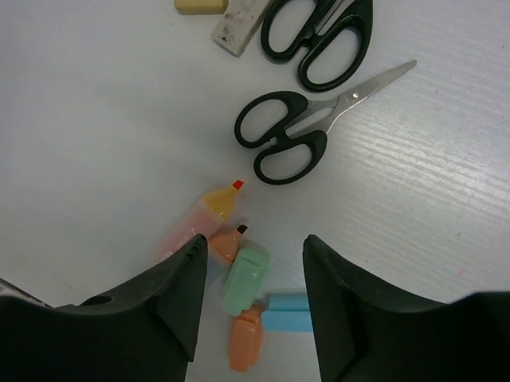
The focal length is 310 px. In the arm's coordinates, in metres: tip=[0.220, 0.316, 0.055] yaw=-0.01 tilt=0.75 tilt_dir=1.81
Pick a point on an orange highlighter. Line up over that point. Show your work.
Orange highlighter: pixel (211, 212)
Going straight down, the gripper lands at: (277, 216)
Gap right in the image ≈ -0.043 m
Gap up in the image ≈ 0.003 m
Image right, in the arm's axes = (cos(yaw), sin(yaw)) = (cos(-0.01), sin(-0.01)) = (1.000, -0.010)
Image up, in the arm's axes = (-sin(yaw), cos(yaw)) = (0.010, 1.000)
Move = gap right × image right + gap up × image up = -0.043 × (1.000, -0.010) + 0.003 × (0.010, 1.000) = (-0.043, 0.003) m
New position = tip + move = (0.220, 0.316) + (-0.043, 0.003) = (0.177, 0.319) m
Distance to move = √((-0.043)² + 0.003²) = 0.043 m
Lined up before the move (within 0.02 m)? 0.043 ≥ 0.02, so no
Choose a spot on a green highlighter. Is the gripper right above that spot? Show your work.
Green highlighter: pixel (247, 274)
Going straight down, the gripper lands at: (277, 216)
Gap right in the image ≈ -0.019 m
Gap up in the image ≈ -0.037 m
Image right, in the arm's axes = (cos(yaw), sin(yaw)) = (cos(-0.01), sin(-0.01)) = (1.000, -0.010)
Image up, in the arm's axes = (-sin(yaw), cos(yaw)) = (0.010, 1.000)
Move = gap right × image right + gap up × image up = -0.019 × (1.000, -0.010) + (-0.037) × (0.010, 1.000) = (-0.019, -0.037) m
New position = tip + move = (0.220, 0.316) + (-0.019, -0.037) = (0.201, 0.279) m
Distance to move = √((-0.019)² + (-0.037)²) = 0.042 m
Lined up (within 0.02 m)? 0.042 ≥ 0.02, so no
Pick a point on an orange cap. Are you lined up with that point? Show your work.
Orange cap: pixel (247, 328)
Going straight down, the gripper lands at: (277, 216)
Gap right in the image ≈ -0.020 m
Gap up in the image ≈ -0.077 m
Image right, in the arm's axes = (cos(yaw), sin(yaw)) = (cos(-0.01), sin(-0.01)) = (1.000, -0.010)
Image up, in the arm's axes = (-sin(yaw), cos(yaw)) = (0.010, 1.000)
Move = gap right × image right + gap up × image up = -0.020 × (1.000, -0.010) + (-0.077) × (0.010, 1.000) = (-0.021, -0.077) m
New position = tip + move = (0.220, 0.316) + (-0.021, -0.077) = (0.199, 0.239) m
Distance to move = √((-0.021)² + (-0.077)²) = 0.080 m
Lined up (within 0.02 m)? 0.080 ≥ 0.02, so no
